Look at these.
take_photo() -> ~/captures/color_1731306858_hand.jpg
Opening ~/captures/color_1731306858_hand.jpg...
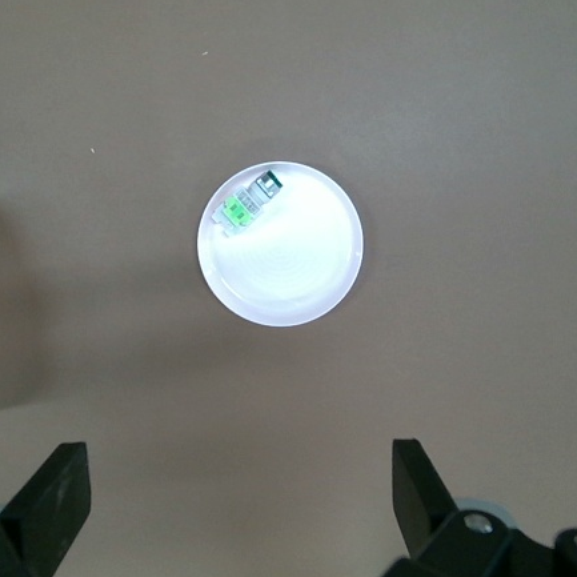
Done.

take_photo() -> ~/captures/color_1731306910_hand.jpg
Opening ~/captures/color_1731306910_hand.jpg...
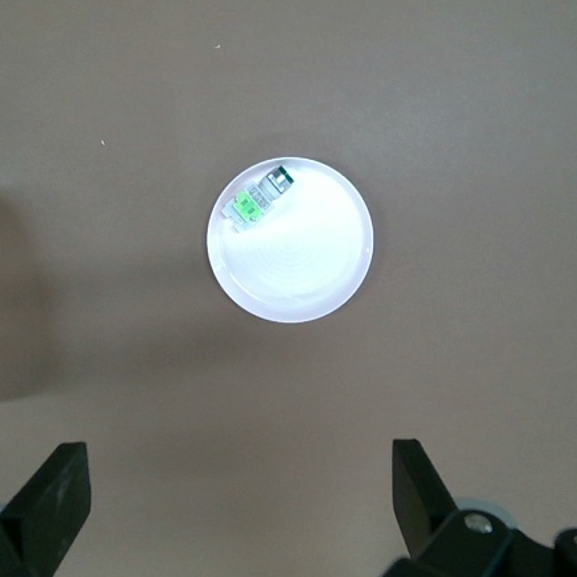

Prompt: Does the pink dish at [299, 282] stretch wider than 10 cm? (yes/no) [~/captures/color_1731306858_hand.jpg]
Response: yes

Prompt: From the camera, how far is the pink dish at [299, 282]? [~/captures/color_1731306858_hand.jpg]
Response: The camera is 59.0 cm from the pink dish at [299, 282].

